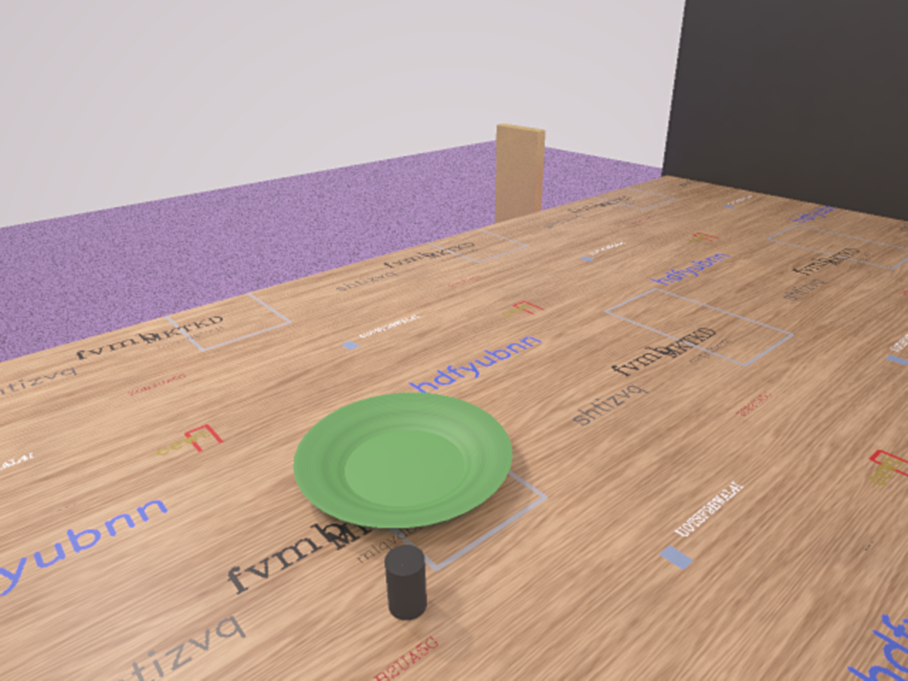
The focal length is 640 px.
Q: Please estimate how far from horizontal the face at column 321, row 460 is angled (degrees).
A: 20
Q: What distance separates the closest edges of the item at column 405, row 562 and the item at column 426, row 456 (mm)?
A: 27
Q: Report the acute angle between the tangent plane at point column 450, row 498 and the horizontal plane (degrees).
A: 24
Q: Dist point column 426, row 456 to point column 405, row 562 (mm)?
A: 121
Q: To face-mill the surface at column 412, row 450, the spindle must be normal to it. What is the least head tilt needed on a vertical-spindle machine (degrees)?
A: 0
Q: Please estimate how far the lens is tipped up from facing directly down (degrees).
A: 63
